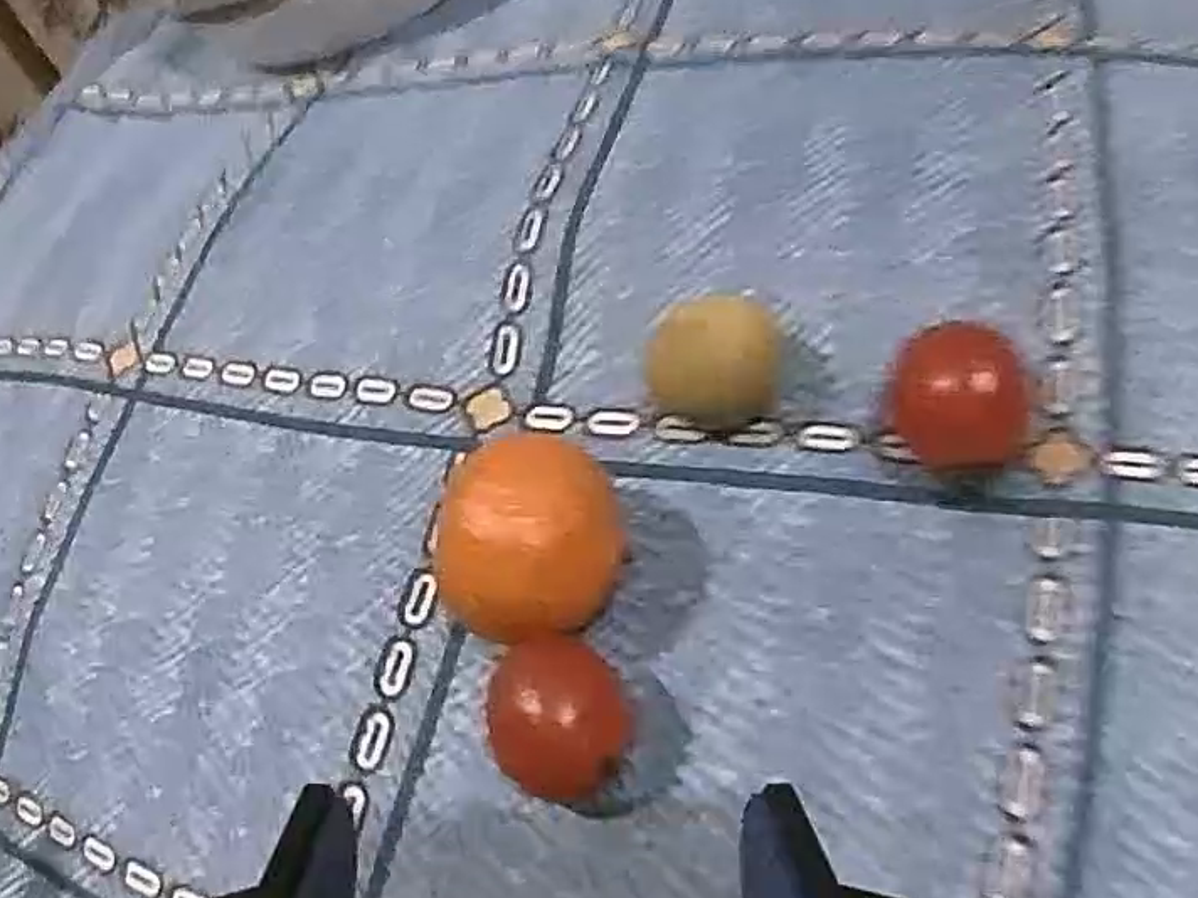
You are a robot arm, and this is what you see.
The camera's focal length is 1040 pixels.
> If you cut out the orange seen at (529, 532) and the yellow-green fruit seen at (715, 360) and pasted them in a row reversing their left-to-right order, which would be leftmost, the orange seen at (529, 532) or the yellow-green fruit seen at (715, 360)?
the yellow-green fruit
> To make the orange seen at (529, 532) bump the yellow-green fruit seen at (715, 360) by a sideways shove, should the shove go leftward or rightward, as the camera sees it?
rightward
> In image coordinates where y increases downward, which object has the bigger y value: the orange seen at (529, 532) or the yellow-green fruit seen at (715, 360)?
the orange
